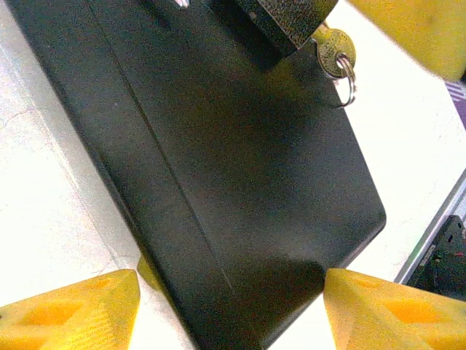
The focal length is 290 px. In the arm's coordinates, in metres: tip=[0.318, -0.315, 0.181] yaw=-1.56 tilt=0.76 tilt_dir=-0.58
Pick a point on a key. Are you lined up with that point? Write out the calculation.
Key: at (333, 43)
Where the gripper would land if it went straight down: (231, 284)
Offset right in the picture ≈ 0.028 m
Offset up in the picture ≈ 0.080 m
Picture right, in the arm's axes = (cos(yaw), sin(yaw)) = (cos(-1.56), sin(-1.56)) = (0.011, -1.000)
Picture up, in the arm's axes = (-sin(yaw), cos(yaw)) = (1.000, 0.011)
Move = offset right * picture right + offset up * picture up = 0.028 * (0.011, -1.000) + 0.080 * (1.000, 0.011) = (0.080, -0.027) m
Goal = tip + move = (0.318, -0.315) + (0.080, -0.027) = (0.398, -0.342) m
Length of the move = sqrt(0.080^2 + (-0.027)^2) = 0.084 m
Lined up (within 0.02 m)? 0.084 >= 0.02, so no
